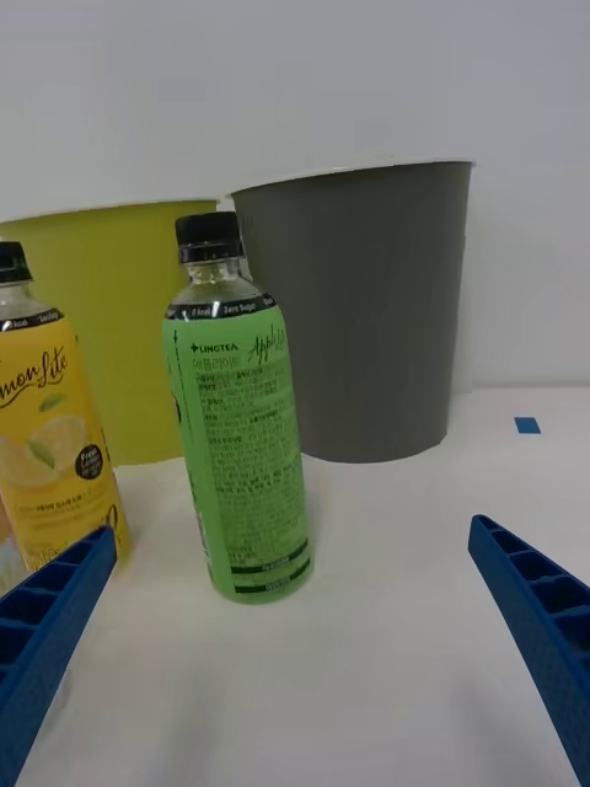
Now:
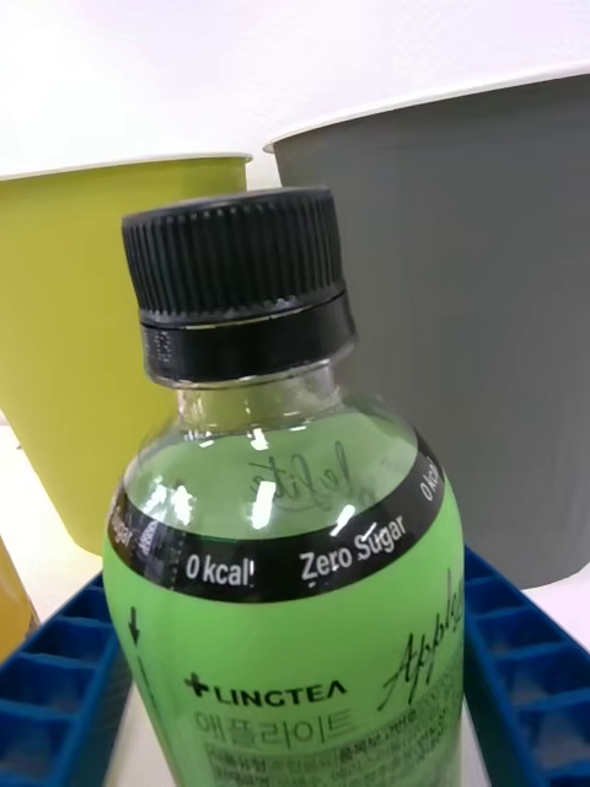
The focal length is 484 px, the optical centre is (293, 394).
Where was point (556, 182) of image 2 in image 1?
[365, 215]
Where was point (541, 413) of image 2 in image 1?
[379, 342]
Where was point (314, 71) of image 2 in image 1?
[261, 147]
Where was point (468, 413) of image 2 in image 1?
[340, 343]
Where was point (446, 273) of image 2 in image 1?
[319, 261]
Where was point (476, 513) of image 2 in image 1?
[351, 408]
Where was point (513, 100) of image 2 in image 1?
[339, 177]
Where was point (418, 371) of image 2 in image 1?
[311, 319]
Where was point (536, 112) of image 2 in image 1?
[350, 183]
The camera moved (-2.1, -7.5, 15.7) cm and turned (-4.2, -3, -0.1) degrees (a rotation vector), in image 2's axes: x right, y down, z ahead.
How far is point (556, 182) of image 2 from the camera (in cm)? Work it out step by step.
In image 1: (365, 215)
Lens distortion: small
Corrected for the turn = (365, 215) rotated by (4.2, 3, 0.1) degrees = (394, 172)
Disparity in x = 394 - 556 = -162 px
Pixels from centre = 394 - 293 = 101 px
Depth = (focal length * move right - pixels from centre * move ahead) / disparity = (484 * (-2.1) - 101 * 15.7) / (-162) = (-1016.4 - 1585.7) / (-162) = -2602.1 / (-162) = 16.1 cm
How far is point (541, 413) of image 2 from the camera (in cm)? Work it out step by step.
In image 1: (379, 342)
Lens distortion: small
Corrected for the turn = (379, 342) rotated by (4.2, 3, 0.1) degrees = (407, 305)
Disparity in x = 407 - 541 = -134 px
Pixels from centre = 407 - 293 = 114 px
Depth = (focal length * move right - pixels from centre * move ahead) / disparity = (484 * (-2.1) - 114 * 15.7) / (-134) = (-1016.4 - 1789.8) / (-134) = -2806.2 / (-134) = 20.9 cm
